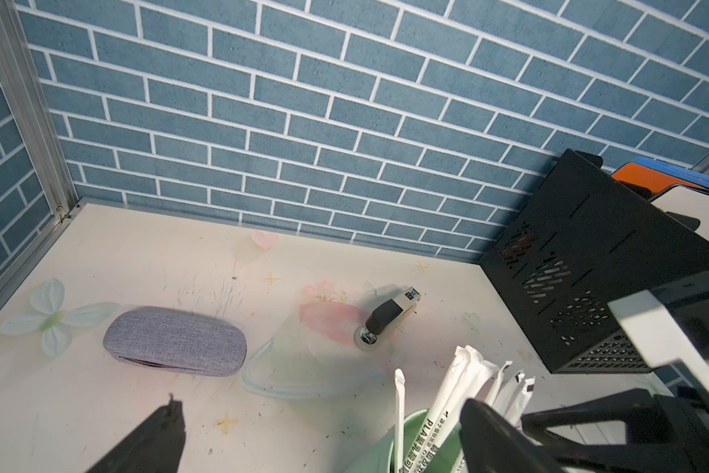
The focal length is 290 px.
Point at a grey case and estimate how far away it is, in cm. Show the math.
Position in the image: (159, 337)
Edges: (170, 370), (180, 311)
Apparent span = sqrt((180 - 170)**2 + (370 - 311)**2) = 60 px
Physical span ~ 6.9 cm
Depth = focal length * physical span / apparent span = 290 * 6.9 / 60 = 33.4 cm
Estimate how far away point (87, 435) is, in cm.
29.6
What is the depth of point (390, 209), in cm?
60.9
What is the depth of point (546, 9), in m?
0.409
